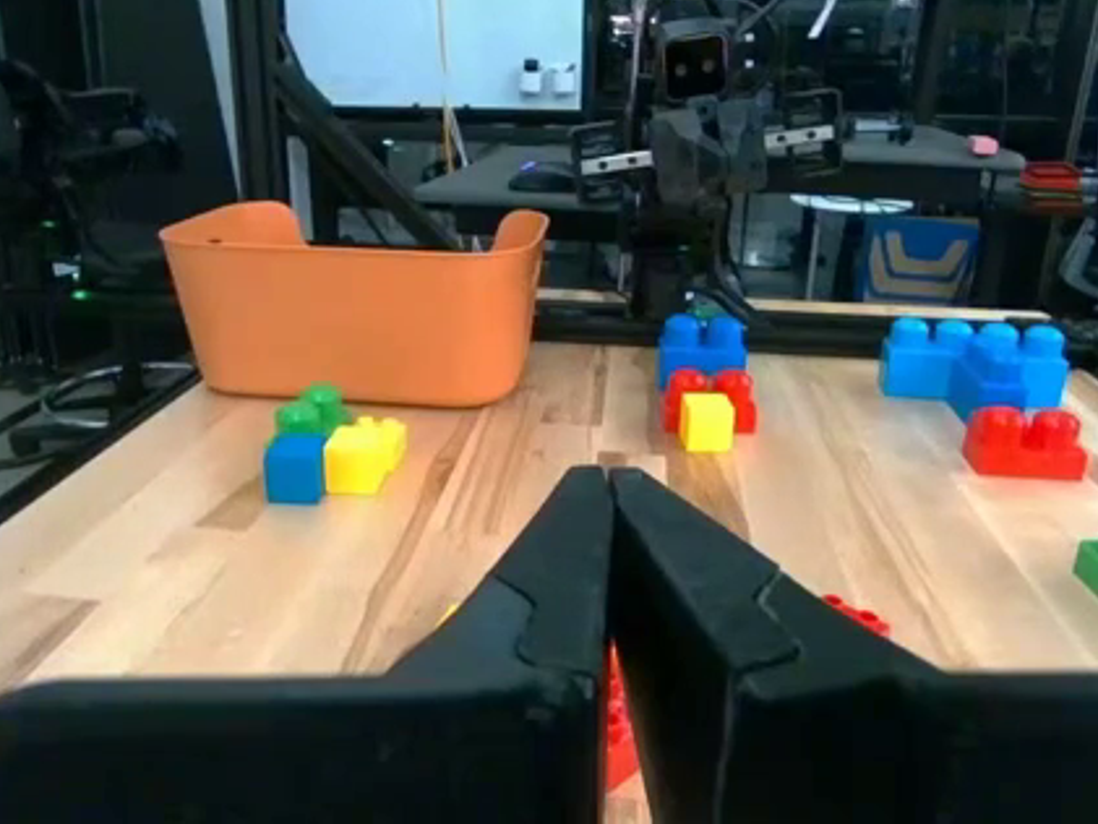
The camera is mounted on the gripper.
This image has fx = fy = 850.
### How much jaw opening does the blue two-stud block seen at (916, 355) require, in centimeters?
about 5.3 centimeters

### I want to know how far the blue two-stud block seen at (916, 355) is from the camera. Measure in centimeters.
about 65.1 centimeters

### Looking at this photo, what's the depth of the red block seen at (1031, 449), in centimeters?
about 52.5 centimeters

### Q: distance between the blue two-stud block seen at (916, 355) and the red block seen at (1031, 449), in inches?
about 5.5 inches

